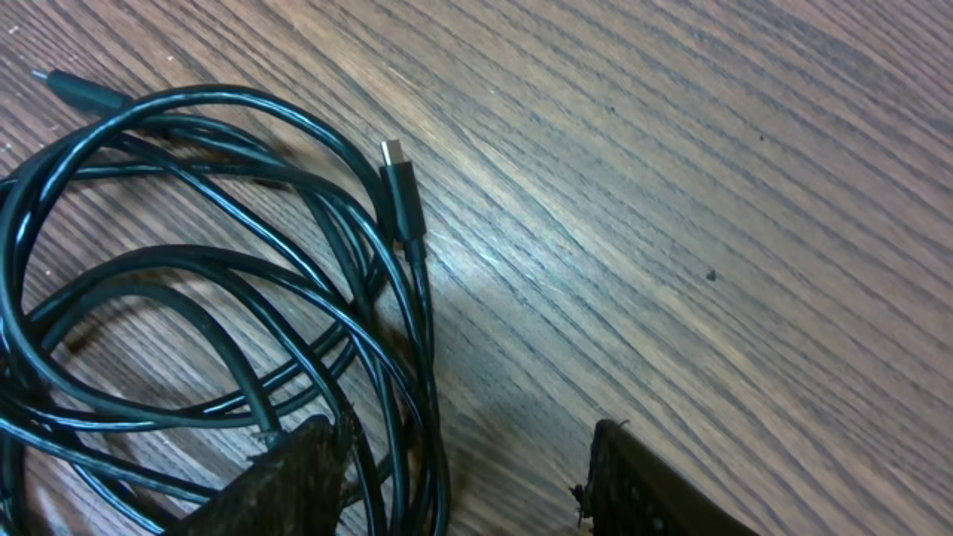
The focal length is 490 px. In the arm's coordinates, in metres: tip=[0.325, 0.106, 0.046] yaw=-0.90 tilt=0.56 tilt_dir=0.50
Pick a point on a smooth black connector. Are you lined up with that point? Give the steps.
Smooth black connector: at (398, 176)
Going straight down, the gripper lands at: (453, 399)
Offset right in the image: about -0.018 m
Offset up in the image: about 0.069 m
Image right, in the arm's axes = (cos(yaw), sin(yaw)) = (cos(-0.90), sin(-0.90)) = (0.622, -0.783)
Image up, in the arm's axes = (-sin(yaw), cos(yaw)) = (0.783, 0.622)
Move = offset right * image right + offset up * image up = -0.018 * (0.622, -0.783) + 0.069 * (0.783, 0.622) = (0.043, 0.057) m
Target = tip + move = (0.325, 0.106) + (0.043, 0.057) = (0.368, 0.163) m
Length of the move = sqrt(0.043^2 + 0.057^2) = 0.071 m
Lined up (within 0.02 m)? 0.071 >= 0.02, so no
